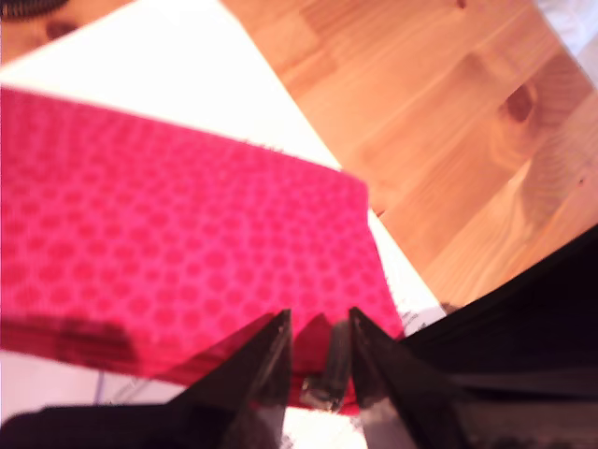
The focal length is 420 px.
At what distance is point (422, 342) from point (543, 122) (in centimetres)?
28.1

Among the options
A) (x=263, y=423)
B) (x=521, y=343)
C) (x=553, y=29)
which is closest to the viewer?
(x=263, y=423)

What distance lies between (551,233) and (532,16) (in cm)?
18.6

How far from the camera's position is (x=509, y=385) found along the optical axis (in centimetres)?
12.0

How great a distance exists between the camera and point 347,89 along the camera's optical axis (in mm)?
285

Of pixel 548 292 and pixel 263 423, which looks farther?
pixel 548 292

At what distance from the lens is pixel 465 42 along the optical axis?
328 millimetres

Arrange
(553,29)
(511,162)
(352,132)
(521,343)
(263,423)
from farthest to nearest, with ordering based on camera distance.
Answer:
(553,29), (511,162), (352,132), (521,343), (263,423)

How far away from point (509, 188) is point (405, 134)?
0.306 feet

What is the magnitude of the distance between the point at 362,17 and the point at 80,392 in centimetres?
28.7

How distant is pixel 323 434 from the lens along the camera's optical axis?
0.240 meters

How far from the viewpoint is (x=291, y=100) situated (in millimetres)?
269

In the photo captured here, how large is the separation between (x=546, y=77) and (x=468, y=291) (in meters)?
0.200

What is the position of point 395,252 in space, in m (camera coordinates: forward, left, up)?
(0.276, -0.059, -0.015)

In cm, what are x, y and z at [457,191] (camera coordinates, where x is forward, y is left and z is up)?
(30.2, -10.8, 2.7)

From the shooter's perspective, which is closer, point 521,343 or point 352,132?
point 521,343

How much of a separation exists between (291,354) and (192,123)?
0.540 ft

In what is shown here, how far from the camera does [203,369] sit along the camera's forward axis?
137mm

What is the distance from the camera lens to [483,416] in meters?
0.055

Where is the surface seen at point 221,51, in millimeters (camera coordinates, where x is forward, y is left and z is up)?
(259, 51, 108)

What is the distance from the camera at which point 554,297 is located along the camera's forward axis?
0.133 meters

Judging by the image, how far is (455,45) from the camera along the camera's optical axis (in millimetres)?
324

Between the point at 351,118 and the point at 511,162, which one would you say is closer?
the point at 351,118
